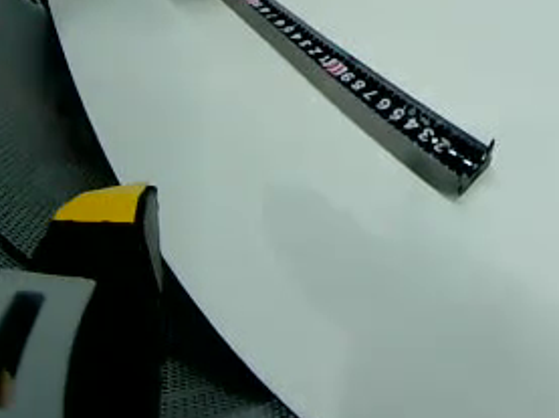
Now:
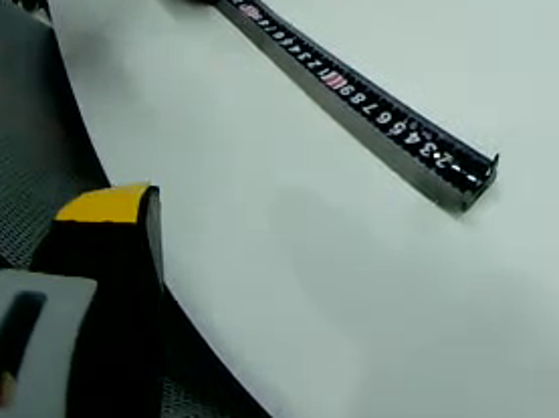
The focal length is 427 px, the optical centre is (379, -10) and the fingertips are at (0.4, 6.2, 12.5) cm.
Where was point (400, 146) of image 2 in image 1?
[399, 131]
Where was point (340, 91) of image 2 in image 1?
[340, 78]
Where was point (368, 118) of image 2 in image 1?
[368, 104]
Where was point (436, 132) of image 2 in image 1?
[434, 118]
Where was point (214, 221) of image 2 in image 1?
[215, 204]
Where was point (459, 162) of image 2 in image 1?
[455, 147]
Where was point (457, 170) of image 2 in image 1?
[454, 155]
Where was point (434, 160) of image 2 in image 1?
[432, 145]
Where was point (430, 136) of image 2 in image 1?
[428, 122]
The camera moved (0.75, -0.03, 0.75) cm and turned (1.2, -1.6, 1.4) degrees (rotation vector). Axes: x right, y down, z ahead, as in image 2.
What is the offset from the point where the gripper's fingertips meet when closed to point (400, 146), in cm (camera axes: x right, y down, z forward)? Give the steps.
In image 1: (399, 131)
Lens distortion: small
With the camera's turn undone = (399, 131) rotated by (-1.2, 1.6, -1.4) degrees = (415, 141)
Disparity in x = 415 − 400 = 15 px
Pixels from centre = 415 − 379 = 36 px
Depth = (focal length × move right − pixels from centre × move ahead) ÷ disparity = (427 × 0.75 − 36 × 0.75) ÷ 15 = (320.25 − 27) ÷ 15 = 293.25 ÷ 15 = 19.6 cm
Right of the camera ≈ 1.0 cm
Down from the camera ≈ 7.5 cm
Offset = (right, down, depth) − fingertips = (1.0, 7.5, 19.6) − (0.4, 6.2, 12.5) = (0.6, 1.3, 7.1) cm
Would closing now pinch that exact spot? no
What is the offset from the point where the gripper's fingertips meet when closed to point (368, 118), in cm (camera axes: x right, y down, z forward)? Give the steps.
In image 1: (368, 104)
Lens distortion: small
With the camera's turn undone = (368, 104) rotated by (-1.2, 1.6, -1.4) degrees = (383, 114)
Disparity in x = 383 − 368 = 15 px
Pixels from centre = 383 − 379 = 4 px
Depth = (focal length × move right − pixels from centre × move ahead) ÷ disparity = (427 × 0.75 − 4 × 0.75) ÷ 15 = (320.25 − 3) ÷ 15 = 317.25 ÷ 15 = 21.1 cm
Right of the camera ≈ -0.6 cm
Down from the camera ≈ 6.5 cm
Offset = (right, down, depth) − fingertips = (-0.6, 6.5, 21.1) − (0.4, 6.2, 12.5) = (-1.0, 0.3, 8.6) cm
Would closing now pinch that exact spot? no
